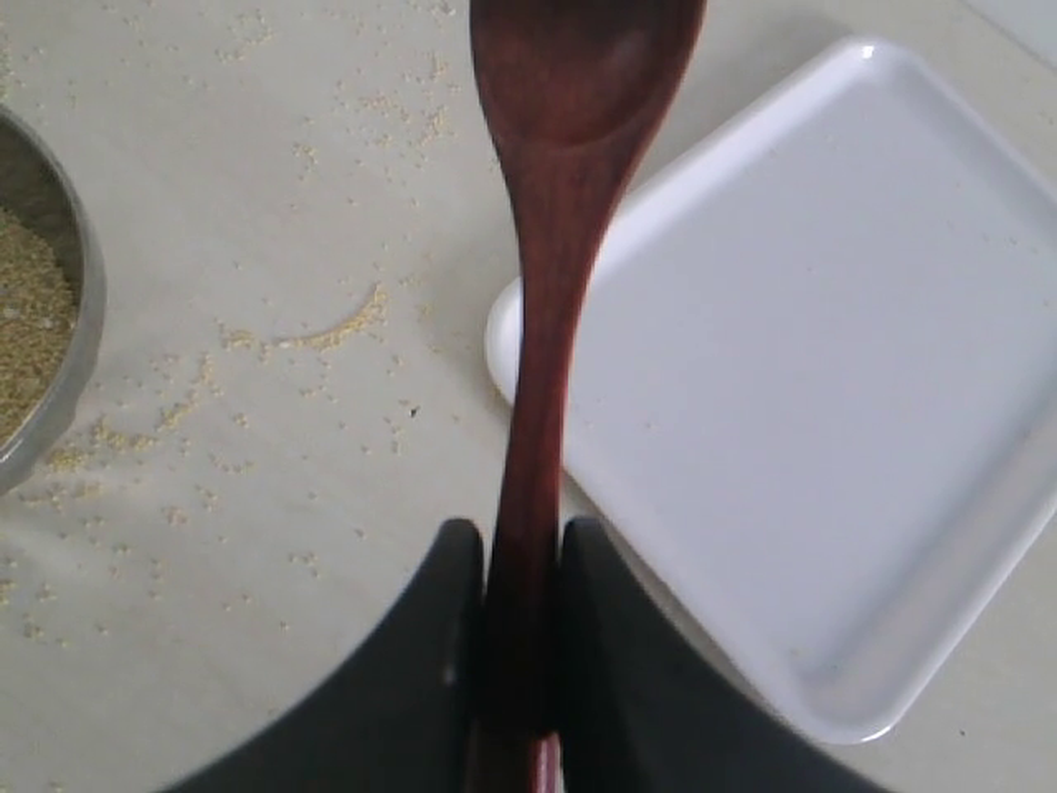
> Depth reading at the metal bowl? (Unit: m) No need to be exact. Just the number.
0.23
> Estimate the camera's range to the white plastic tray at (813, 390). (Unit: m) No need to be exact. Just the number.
0.32
